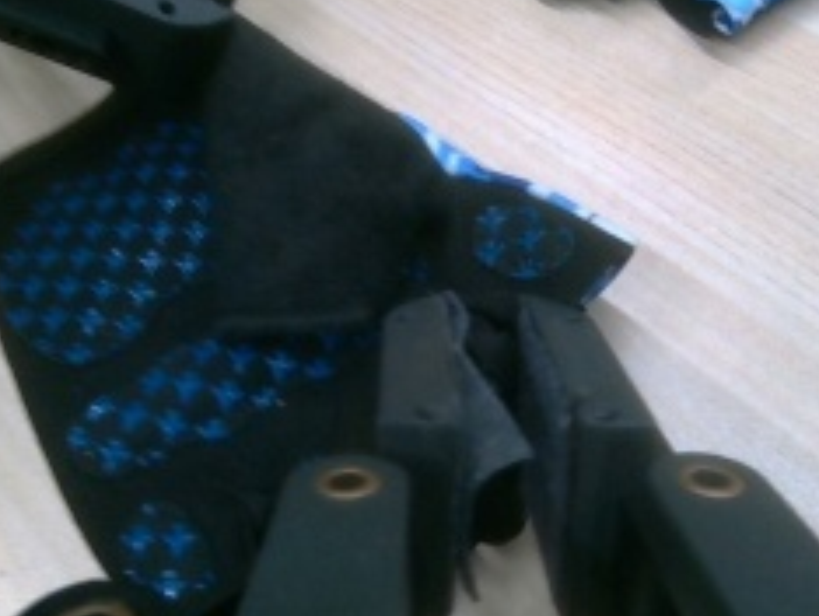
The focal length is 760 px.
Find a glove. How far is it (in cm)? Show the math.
Pixel: (204, 236)
Edges: (41, 440), (421, 126)
Size in the image = sqrt((421 - 41)**2 + (440 - 126)**2) = 493 px
Real size ~ 7.4 cm
Distance from the camera = focal length * real size / size in the image = 760 * 7.4 / 493 = 11.4 cm
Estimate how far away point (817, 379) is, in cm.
11.2
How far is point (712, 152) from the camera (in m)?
0.134
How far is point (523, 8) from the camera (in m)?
0.159
